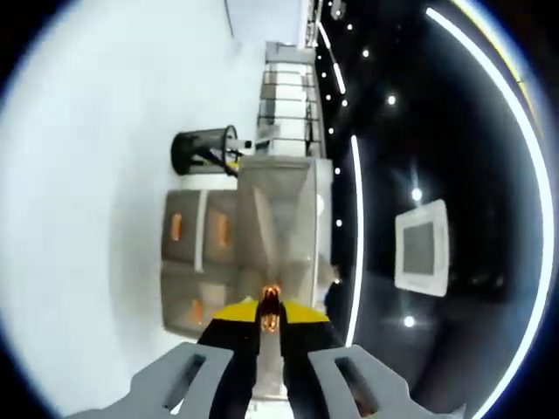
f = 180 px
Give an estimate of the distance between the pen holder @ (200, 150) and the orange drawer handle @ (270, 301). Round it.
about 25 cm
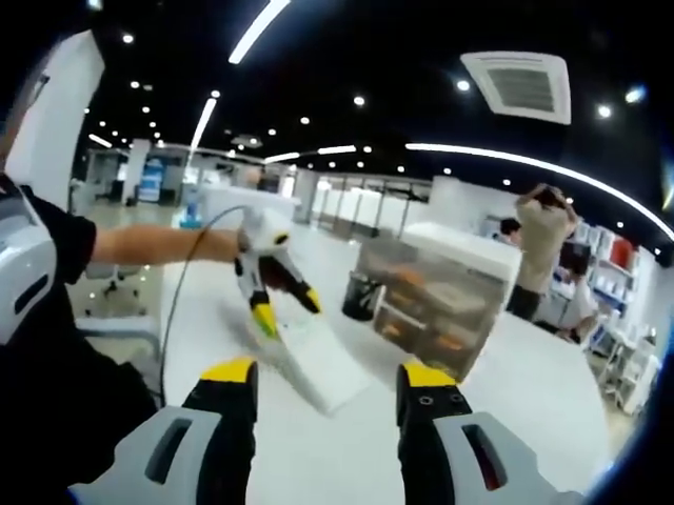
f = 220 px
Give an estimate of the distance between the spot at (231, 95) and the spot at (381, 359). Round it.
about 439 cm
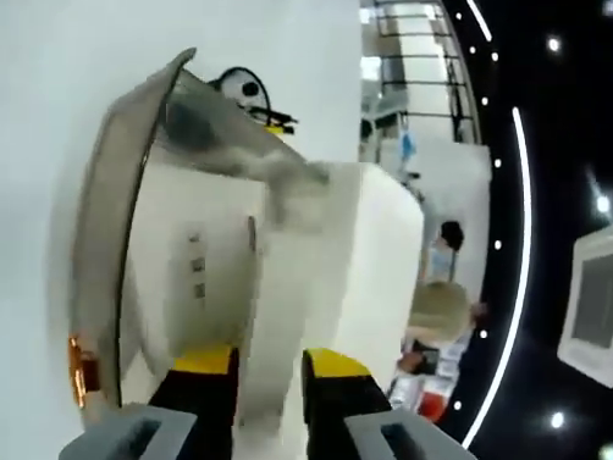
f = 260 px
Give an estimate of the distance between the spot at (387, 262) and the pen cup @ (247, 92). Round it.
about 17 cm
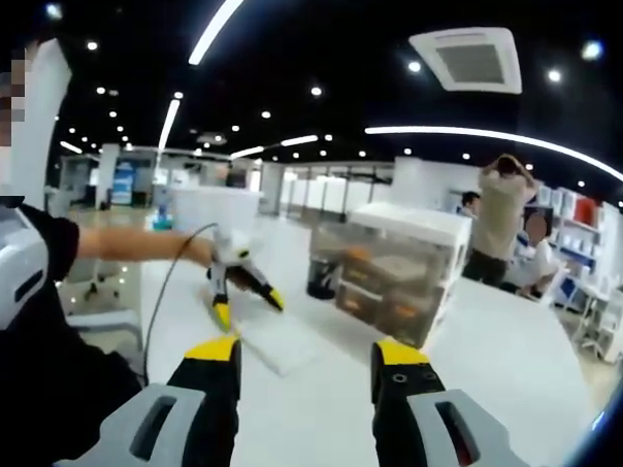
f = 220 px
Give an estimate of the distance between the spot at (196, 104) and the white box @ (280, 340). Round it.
about 466 cm
